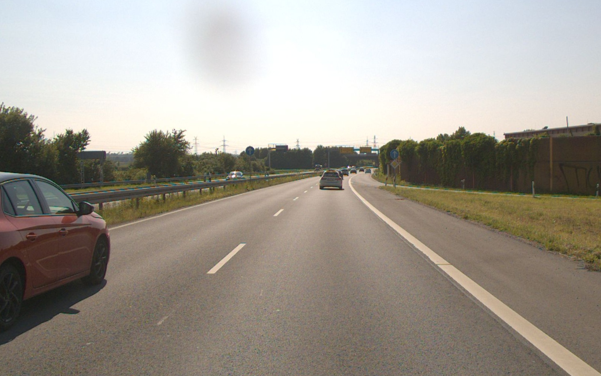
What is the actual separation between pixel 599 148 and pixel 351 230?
39.9 meters

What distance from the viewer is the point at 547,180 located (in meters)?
54.3

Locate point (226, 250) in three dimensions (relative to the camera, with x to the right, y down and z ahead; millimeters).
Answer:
(-1381, 1121, 12348)

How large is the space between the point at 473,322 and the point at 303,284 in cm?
268

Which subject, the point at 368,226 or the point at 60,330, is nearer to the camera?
the point at 60,330

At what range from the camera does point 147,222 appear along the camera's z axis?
60.7 ft

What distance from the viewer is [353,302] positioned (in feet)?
24.8

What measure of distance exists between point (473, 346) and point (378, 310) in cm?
165

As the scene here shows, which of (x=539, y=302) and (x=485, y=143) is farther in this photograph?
(x=485, y=143)

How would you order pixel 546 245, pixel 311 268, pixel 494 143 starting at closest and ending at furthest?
pixel 311 268 → pixel 546 245 → pixel 494 143

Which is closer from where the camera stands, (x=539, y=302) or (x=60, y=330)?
(x=60, y=330)

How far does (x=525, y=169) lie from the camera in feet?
187

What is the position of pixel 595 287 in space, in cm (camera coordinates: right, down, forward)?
(396, 128, 857)

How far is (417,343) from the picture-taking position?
5.89 meters

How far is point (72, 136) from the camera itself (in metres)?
76.0

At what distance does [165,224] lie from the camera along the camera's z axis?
695 inches

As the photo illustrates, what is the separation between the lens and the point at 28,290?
264 inches

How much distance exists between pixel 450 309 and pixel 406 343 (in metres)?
1.51

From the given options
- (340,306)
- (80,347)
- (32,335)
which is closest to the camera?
(80,347)

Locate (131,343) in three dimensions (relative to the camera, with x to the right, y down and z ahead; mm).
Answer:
(-1482, 1305, 5858)

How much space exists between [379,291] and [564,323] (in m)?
2.47

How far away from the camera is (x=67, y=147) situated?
2952 inches

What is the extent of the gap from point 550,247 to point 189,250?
7.21m
